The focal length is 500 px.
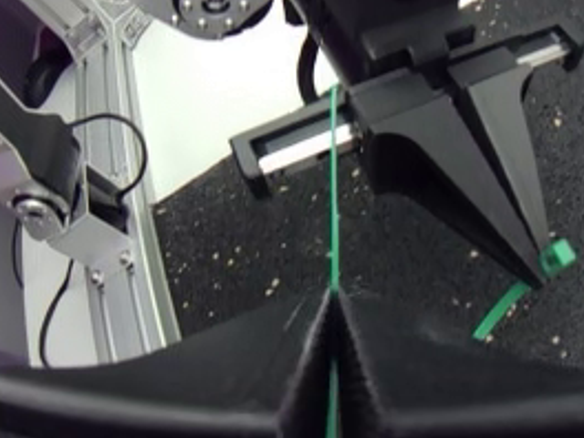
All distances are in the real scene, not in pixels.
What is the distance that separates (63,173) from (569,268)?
0.387 metres

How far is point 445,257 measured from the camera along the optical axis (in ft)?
1.083

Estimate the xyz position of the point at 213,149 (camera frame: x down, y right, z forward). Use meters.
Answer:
(-0.069, -0.079, 0.497)

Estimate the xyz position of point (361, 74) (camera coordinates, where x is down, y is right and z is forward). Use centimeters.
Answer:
(-5.9, 2.8, 19.6)

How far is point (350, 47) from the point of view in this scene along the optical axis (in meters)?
0.199

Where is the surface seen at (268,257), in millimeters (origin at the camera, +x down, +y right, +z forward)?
(31, -19, 400)

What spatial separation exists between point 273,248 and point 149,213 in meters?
0.151

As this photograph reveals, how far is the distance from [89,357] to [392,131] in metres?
0.417

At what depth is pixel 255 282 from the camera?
396 millimetres

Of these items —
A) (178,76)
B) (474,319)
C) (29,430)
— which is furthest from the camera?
(178,76)

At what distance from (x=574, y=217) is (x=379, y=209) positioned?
0.466 feet

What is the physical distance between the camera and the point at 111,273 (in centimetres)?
44.3

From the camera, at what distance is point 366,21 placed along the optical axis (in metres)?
0.173

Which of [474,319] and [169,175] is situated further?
[169,175]

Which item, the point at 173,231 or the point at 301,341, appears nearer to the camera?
the point at 301,341

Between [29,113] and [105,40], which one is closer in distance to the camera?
[29,113]

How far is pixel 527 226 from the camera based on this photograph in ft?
0.522

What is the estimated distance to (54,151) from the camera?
1.257 ft

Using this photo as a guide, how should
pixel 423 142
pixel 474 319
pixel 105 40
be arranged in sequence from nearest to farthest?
pixel 423 142, pixel 474 319, pixel 105 40

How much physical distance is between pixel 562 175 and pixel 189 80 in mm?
427

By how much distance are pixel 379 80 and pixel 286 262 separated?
229 mm

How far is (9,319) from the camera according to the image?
1292 mm

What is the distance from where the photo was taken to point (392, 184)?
0.204m
